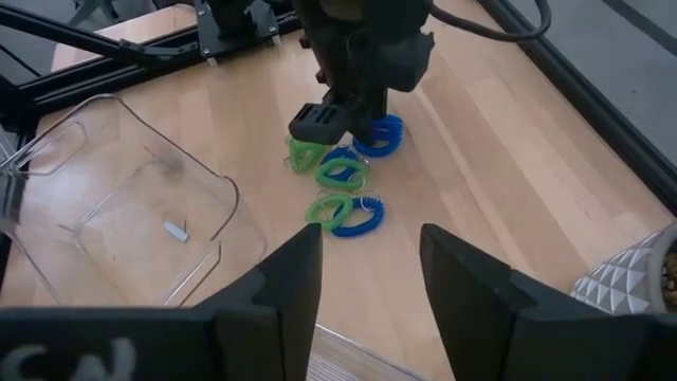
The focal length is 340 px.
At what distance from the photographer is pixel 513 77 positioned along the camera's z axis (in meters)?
0.47

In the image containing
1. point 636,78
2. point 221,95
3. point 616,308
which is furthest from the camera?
point 636,78

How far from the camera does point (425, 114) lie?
0.46 metres

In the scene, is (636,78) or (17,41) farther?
(636,78)

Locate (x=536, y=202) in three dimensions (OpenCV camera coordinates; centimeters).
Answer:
(21.8, 1.2, 37.3)

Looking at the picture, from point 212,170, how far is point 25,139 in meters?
0.36

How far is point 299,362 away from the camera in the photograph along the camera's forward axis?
77mm

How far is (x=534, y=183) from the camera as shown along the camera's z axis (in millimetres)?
385

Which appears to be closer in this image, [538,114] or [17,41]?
[538,114]

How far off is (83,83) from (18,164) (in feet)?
0.56

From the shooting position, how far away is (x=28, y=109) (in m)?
0.58

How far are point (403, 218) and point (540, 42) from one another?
1.099 feet

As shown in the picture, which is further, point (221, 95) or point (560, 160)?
point (221, 95)

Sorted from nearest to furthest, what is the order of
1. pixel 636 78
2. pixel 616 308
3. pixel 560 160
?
pixel 616 308, pixel 560 160, pixel 636 78

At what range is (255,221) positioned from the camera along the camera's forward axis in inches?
16.20

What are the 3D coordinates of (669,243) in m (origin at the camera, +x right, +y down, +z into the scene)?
(0.195, 0.031, 0.200)

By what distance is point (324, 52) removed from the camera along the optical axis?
1.082ft

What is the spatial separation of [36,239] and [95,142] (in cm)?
16.3

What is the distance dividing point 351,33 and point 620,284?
27.6cm

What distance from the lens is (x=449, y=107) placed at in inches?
18.19

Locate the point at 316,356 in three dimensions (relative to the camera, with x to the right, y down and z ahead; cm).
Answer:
(-2.0, 15.6, 32.4)

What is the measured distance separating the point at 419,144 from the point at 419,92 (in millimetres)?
94

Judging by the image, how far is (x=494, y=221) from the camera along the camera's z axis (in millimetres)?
369
